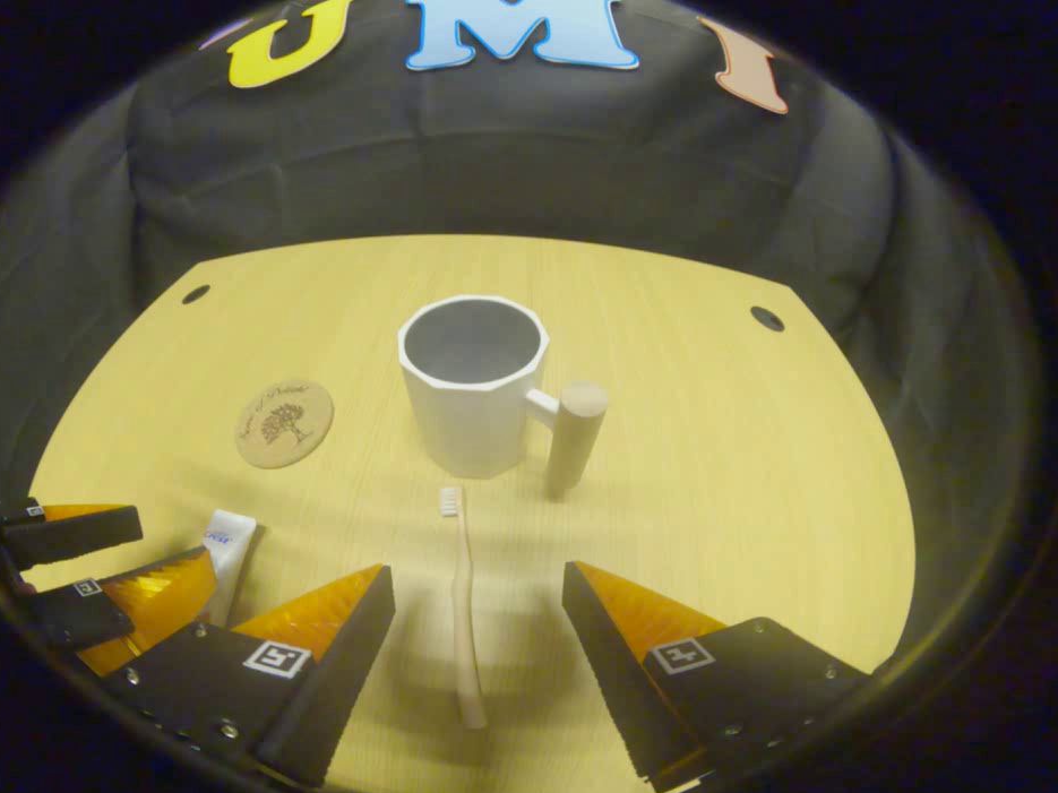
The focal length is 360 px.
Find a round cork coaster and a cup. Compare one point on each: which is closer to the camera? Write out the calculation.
Round cork coaster: at (286, 414), depth ≈ 28.0 cm
Cup: at (473, 337), depth ≈ 23.4 cm
Compare the depths: 23.4 < 28.0
Answer: cup
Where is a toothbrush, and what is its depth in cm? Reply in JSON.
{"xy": [467, 680], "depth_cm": 15.9}
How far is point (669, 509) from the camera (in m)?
0.225
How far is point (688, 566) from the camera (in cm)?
19.7
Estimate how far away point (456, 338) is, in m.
0.233
